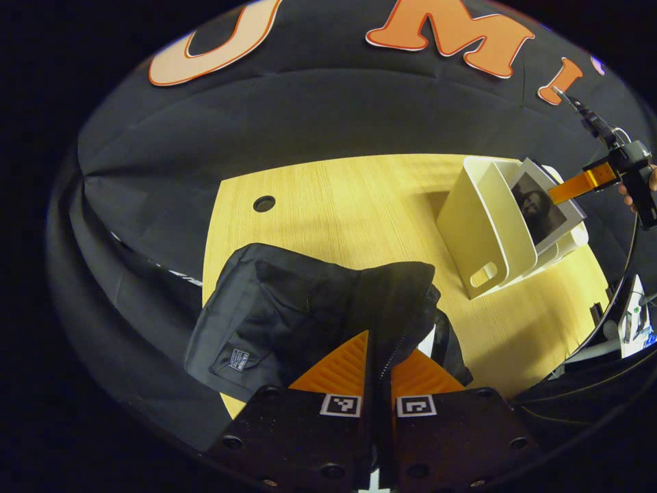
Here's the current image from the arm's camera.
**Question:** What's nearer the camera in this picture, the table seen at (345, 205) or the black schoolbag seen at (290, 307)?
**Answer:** the black schoolbag

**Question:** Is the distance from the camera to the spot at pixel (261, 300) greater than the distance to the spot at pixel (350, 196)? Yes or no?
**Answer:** no

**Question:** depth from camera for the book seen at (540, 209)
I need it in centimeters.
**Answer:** roughly 25.5 centimetres

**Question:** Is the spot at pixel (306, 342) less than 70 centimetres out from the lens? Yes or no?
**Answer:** yes

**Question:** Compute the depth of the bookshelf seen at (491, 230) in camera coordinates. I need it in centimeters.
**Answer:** roughly 27.2 centimetres

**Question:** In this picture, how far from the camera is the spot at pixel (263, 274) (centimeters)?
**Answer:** roughly 37.3 centimetres

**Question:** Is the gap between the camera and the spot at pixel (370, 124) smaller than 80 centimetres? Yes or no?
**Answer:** yes

